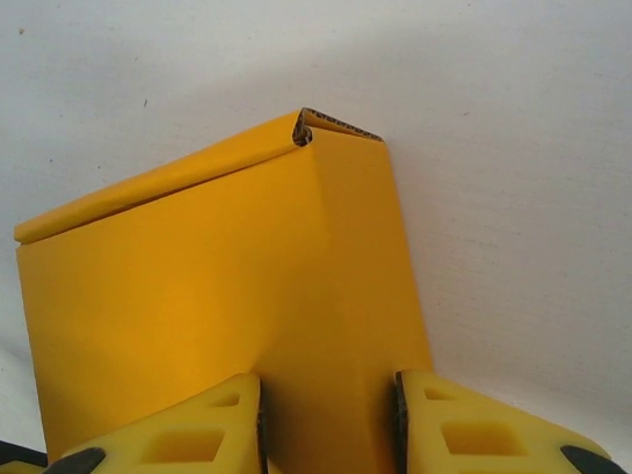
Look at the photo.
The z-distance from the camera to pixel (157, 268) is 104 millimetres.
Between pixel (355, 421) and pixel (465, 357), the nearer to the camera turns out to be pixel (355, 421).
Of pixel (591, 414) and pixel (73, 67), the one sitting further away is pixel (73, 67).
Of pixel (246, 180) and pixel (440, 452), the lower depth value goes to pixel (440, 452).
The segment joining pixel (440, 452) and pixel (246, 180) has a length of 56 millimetres.
